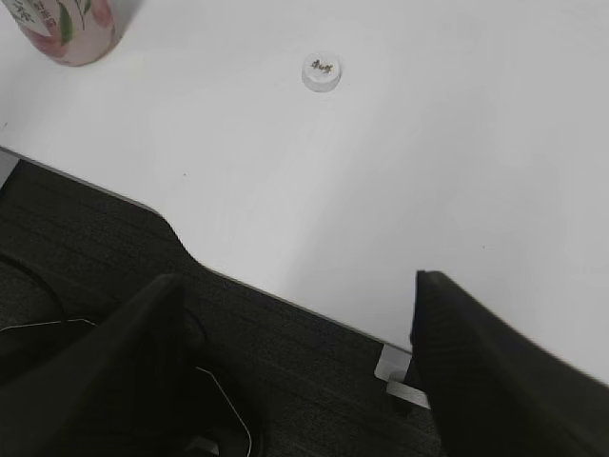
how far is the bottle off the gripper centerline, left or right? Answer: left by 6.2 in
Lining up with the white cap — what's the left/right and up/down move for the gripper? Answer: right by 0.8 in, up by 1.1 in
